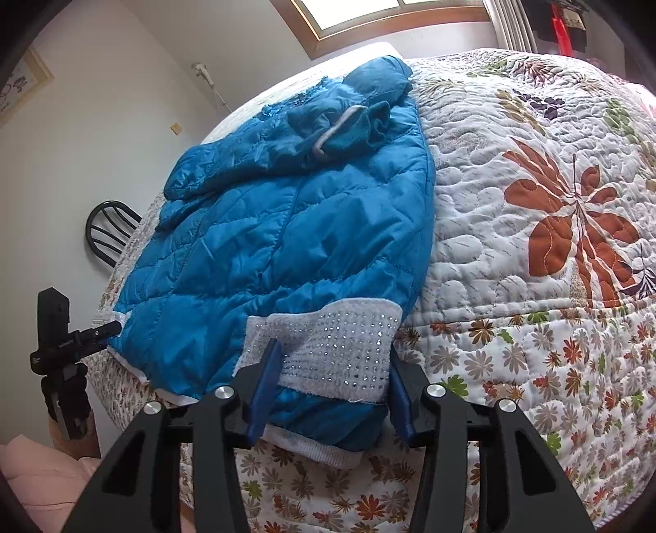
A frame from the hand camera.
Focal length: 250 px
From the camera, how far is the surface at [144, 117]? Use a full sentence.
The estimated depth of the surface at [144, 117] from the camera is 114.5 centimetres.
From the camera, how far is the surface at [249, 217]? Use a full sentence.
The estimated depth of the surface at [249, 217] from the camera is 19.4 centimetres.
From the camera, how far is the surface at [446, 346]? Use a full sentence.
The estimated depth of the surface at [446, 346] from the camera is 10.8 centimetres.
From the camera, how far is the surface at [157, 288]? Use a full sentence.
The estimated depth of the surface at [157, 288] from the camera is 22.8 centimetres.
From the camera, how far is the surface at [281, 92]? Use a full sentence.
The estimated depth of the surface at [281, 92] from the camera is 75.0 centimetres.
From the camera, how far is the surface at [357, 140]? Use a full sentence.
The estimated depth of the surface at [357, 140] from the camera is 17.5 centimetres.
